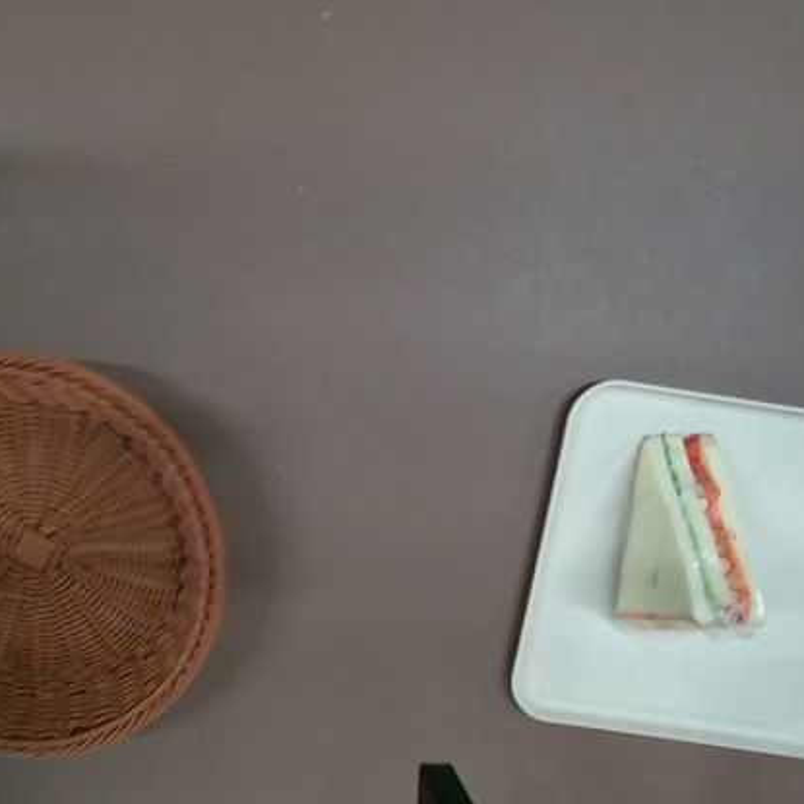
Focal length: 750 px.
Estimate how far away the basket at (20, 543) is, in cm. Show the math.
Actual size ≈ 28.8 cm
Opposite edges: (18, 355), (18, 752)
Size in the image = 752 − 355 = 397 px
Distance from the camera = focal length × actual size / size in the image = 750 × 28.8 / 397 = 54.4 cm
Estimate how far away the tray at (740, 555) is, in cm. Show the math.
Actual size ≈ 26.6 cm
Opposite edges: (713, 745), (763, 404)
Size in the image = √((763 − 713)² + (745 − 404)²) = 345 px
Distance from the camera = focal length × actual size / size in the image = 750 × 26.6 / 345 = 57.8 cm
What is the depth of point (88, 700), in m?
0.564
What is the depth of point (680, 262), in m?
0.521
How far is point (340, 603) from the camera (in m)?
0.576
